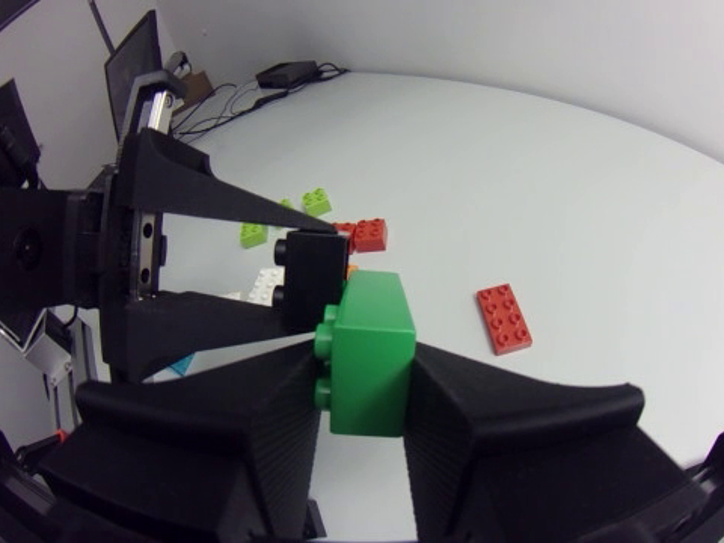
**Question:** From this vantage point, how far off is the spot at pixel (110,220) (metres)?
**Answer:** The depth is 0.11 metres.

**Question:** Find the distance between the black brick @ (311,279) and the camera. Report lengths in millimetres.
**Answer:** I'd estimate 106 millimetres.

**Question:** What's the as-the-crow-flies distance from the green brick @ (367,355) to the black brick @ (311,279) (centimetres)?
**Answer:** They're about 4 centimetres apart.

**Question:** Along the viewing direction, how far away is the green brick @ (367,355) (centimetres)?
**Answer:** Approximately 8 centimetres.

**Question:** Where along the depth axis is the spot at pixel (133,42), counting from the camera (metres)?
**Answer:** Close to 0.68 metres.

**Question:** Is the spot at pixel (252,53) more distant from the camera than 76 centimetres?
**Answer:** Yes

